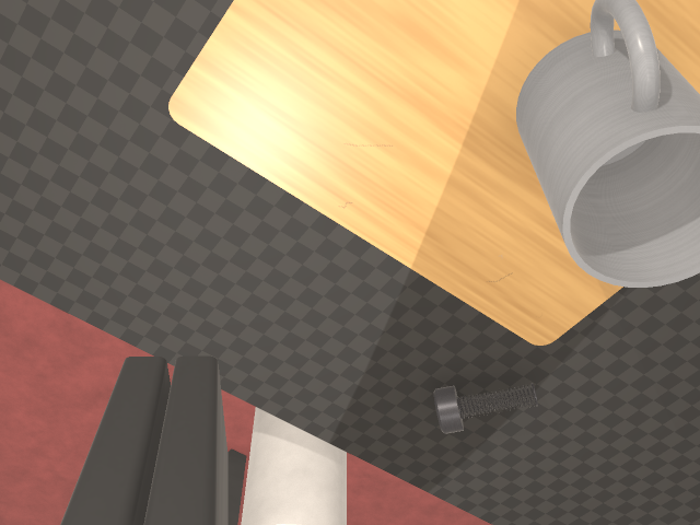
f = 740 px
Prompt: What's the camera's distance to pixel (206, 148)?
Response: Looks like 40.3 cm.

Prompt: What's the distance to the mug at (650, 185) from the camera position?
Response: The mug at (650, 185) sits about 37.8 cm away.

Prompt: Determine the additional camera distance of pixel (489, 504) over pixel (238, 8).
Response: Estimated 23.8 cm.

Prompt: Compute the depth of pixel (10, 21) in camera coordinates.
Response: About 36.0 cm.

